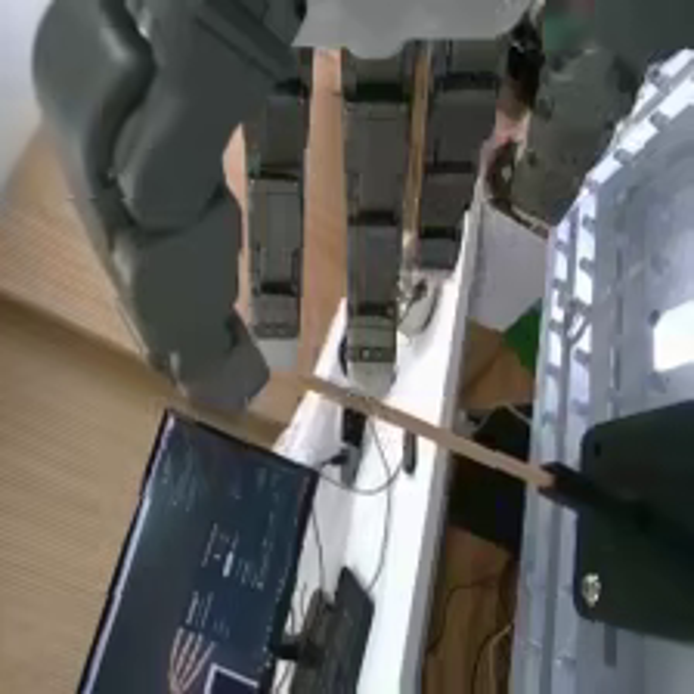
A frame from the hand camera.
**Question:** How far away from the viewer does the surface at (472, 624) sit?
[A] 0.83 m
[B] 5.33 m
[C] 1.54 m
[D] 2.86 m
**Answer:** C

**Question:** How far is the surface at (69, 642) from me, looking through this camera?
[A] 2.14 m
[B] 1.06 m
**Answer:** A

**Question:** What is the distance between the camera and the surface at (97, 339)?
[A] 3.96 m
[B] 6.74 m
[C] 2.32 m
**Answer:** C

